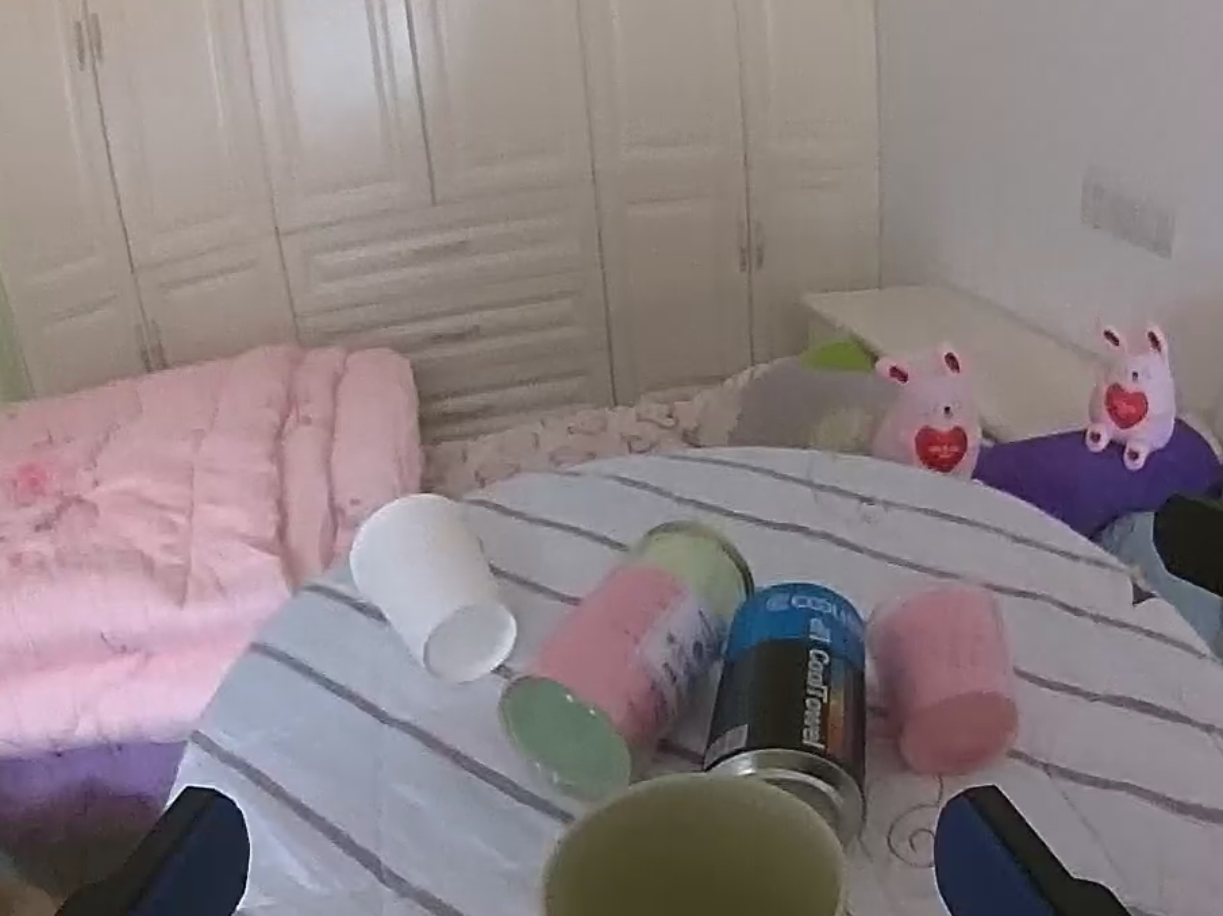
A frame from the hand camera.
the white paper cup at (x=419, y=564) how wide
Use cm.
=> 5.8 cm
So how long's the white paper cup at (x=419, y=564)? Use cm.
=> 10.3 cm
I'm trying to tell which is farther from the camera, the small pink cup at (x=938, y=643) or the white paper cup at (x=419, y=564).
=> the white paper cup
